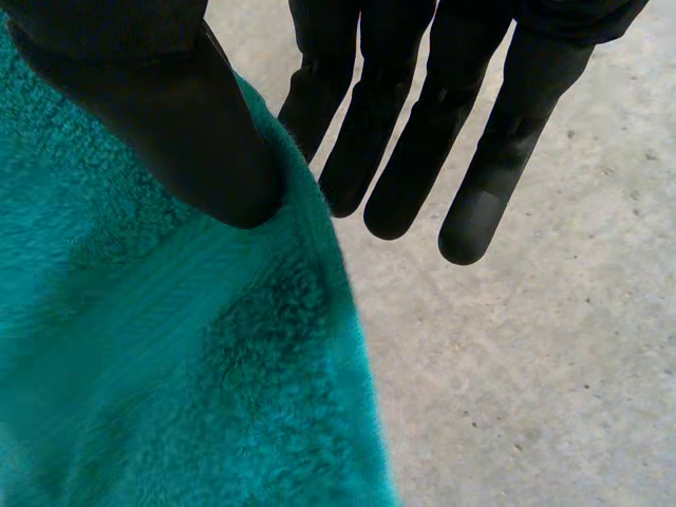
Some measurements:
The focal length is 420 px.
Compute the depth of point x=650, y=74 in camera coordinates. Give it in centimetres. 57.4
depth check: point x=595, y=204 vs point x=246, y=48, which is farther point x=246, y=48
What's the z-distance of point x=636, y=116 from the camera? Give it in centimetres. 58.1
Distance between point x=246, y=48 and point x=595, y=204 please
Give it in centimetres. 61.1
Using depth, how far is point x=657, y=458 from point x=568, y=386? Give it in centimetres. 15.5
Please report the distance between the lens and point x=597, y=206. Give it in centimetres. 60.2
